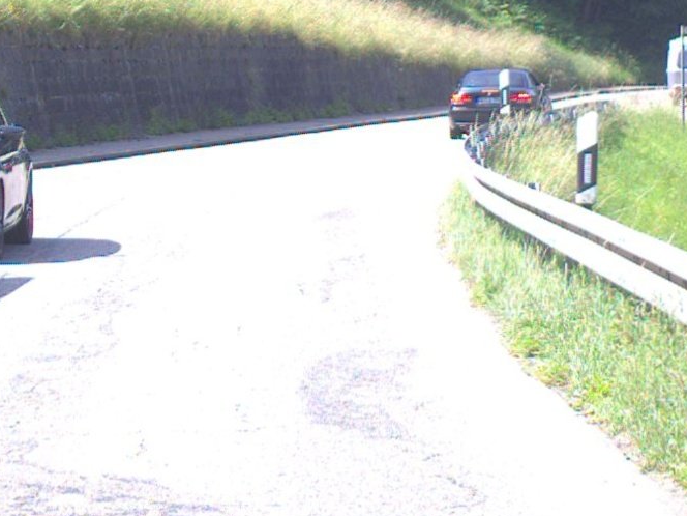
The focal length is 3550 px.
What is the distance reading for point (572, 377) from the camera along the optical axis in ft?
57.9

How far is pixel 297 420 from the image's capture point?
15.7 metres

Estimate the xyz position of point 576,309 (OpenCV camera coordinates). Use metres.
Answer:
(1.36, 0.30, 20.76)

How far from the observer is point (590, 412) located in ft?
53.8

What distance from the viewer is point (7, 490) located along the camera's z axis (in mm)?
12940

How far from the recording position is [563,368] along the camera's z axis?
18625 mm

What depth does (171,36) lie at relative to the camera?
6859 centimetres

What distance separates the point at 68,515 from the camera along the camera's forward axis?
1221 cm

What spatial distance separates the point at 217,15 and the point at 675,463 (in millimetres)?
59281

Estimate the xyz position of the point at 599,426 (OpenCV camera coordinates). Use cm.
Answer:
(113, 74, 1578)

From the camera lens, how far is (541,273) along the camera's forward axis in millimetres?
23415

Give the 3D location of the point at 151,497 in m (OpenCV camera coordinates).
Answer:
(-0.69, 0.85, 12.71)

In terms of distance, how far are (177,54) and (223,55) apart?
4.24 meters

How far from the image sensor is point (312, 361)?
18887mm
